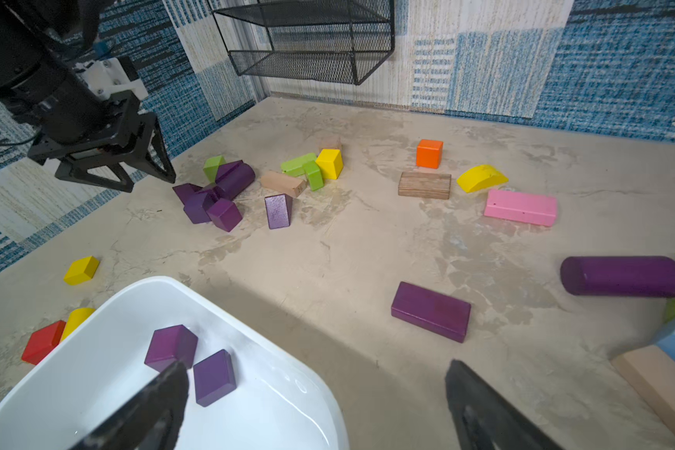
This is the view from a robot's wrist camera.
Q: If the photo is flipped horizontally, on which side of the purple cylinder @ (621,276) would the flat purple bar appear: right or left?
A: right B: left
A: A
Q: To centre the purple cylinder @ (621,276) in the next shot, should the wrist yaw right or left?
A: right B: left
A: A
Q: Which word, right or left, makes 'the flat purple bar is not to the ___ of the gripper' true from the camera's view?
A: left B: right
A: A
